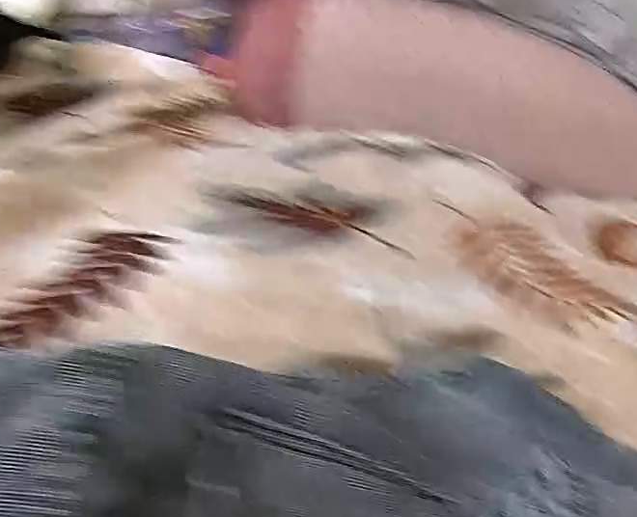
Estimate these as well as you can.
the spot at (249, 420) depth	208 millimeters.
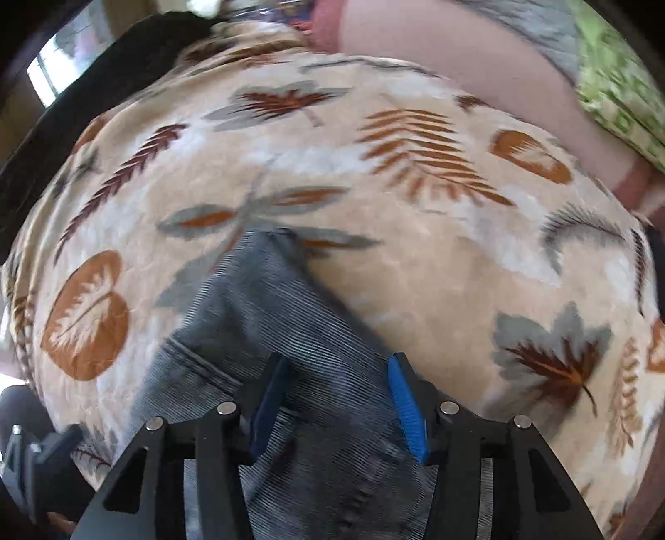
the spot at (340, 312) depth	129 millimeters.
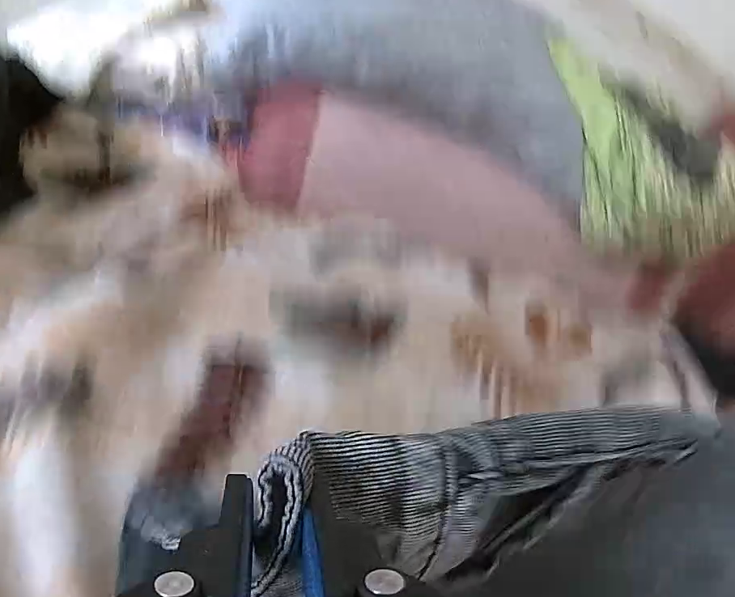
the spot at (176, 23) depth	604 millimeters.
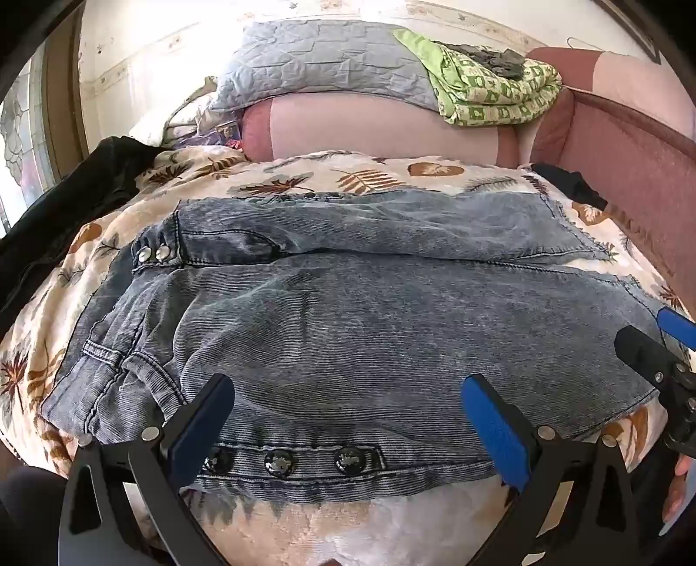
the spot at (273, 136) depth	572 millimeters.
